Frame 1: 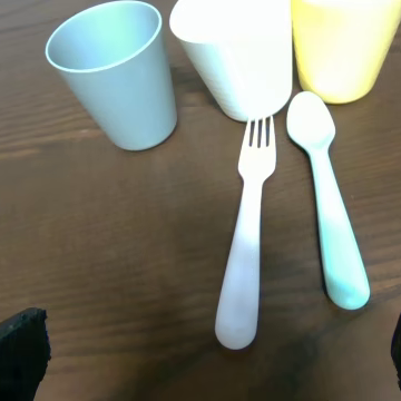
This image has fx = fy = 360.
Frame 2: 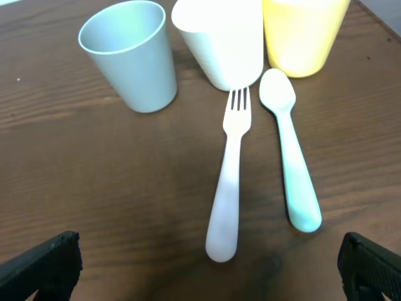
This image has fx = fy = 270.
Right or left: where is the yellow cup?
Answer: right
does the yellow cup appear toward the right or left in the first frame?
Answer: right
